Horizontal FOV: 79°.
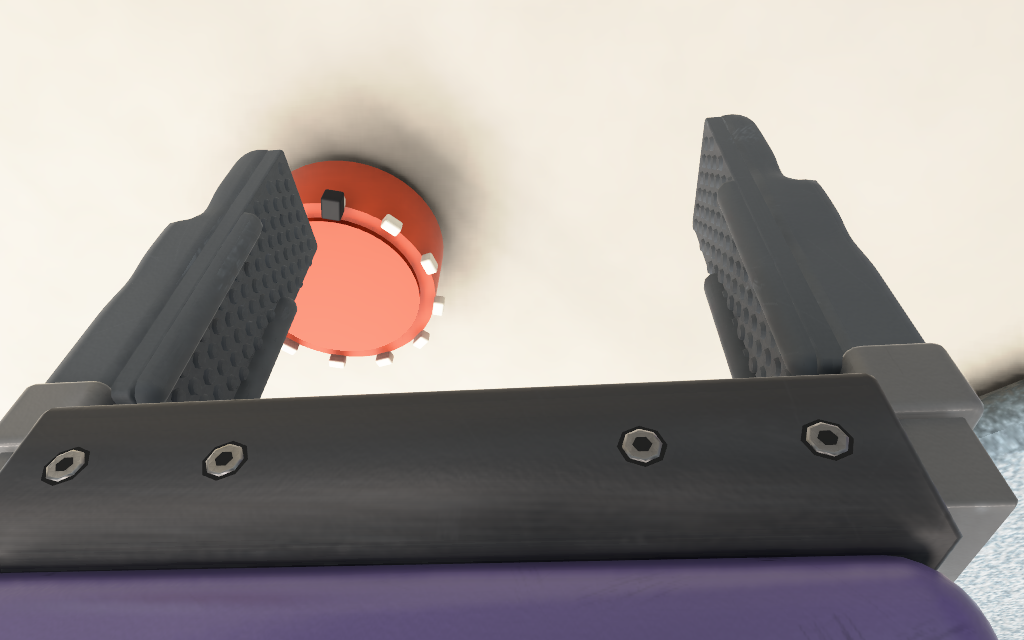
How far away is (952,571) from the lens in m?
0.075

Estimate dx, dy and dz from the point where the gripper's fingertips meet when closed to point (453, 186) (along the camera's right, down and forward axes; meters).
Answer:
(-0.025, -0.034, 0.157)

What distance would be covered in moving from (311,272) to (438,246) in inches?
2.41

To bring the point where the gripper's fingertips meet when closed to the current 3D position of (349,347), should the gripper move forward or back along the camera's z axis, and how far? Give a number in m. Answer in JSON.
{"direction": "forward", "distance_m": 0.166}

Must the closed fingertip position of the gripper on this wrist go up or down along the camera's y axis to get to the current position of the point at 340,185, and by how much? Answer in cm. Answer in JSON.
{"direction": "up", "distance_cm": 2.7}

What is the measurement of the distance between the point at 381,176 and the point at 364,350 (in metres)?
0.089

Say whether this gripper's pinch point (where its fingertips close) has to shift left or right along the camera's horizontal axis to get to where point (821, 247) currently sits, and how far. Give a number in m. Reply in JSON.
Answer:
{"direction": "right", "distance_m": 0.053}

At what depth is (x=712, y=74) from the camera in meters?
0.268

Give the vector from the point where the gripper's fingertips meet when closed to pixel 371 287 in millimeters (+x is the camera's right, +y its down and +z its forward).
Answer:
(-61, 17, 139)

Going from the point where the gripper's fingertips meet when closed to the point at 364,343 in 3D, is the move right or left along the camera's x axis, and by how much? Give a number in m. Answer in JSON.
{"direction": "left", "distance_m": 0.070}

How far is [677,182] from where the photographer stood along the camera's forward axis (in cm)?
30.3

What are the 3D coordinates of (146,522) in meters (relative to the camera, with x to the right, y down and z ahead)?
(-0.036, 0.020, 0.061)

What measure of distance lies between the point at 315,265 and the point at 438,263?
2.26 inches

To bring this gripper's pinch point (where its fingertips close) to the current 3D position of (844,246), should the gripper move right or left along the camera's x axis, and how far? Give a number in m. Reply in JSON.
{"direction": "right", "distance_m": 0.056}

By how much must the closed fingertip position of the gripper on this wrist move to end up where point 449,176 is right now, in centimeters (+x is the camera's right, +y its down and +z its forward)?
(-2.6, -3.8, 15.4)

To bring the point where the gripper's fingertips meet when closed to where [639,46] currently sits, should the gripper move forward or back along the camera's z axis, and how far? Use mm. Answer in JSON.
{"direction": "forward", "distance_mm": 111}

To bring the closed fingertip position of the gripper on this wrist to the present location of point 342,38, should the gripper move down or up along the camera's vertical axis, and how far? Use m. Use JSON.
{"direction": "up", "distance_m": 0.086}

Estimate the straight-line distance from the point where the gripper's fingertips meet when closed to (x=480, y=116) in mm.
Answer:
146

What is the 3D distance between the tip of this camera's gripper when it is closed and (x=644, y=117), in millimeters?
157

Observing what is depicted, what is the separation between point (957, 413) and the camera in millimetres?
73
